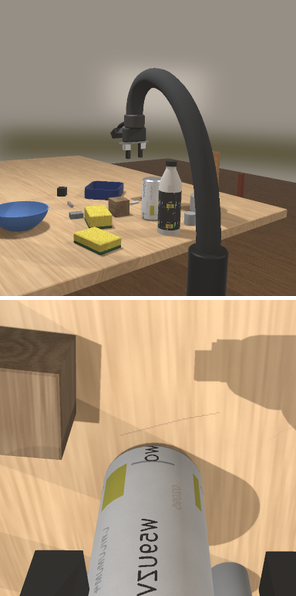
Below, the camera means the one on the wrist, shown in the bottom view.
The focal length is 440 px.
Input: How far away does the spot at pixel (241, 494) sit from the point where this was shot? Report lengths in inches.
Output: 12.1 inches
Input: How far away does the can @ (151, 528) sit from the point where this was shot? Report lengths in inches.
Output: 8.7 inches
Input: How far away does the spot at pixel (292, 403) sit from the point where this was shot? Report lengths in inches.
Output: 10.4 inches
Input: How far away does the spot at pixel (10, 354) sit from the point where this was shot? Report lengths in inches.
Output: 8.4 inches
